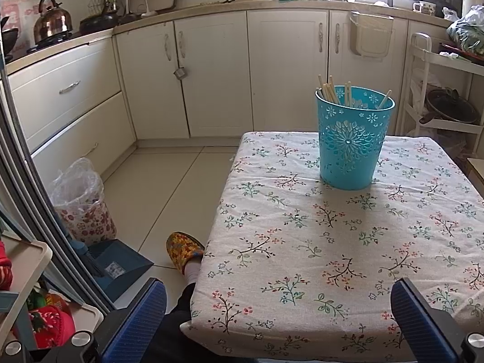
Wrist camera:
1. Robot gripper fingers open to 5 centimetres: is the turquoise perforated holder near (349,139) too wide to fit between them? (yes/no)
Yes.
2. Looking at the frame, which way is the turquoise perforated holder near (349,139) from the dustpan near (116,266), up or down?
up
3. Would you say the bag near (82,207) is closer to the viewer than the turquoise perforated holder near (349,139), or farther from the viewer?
farther
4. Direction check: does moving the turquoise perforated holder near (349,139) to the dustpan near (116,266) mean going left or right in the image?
left
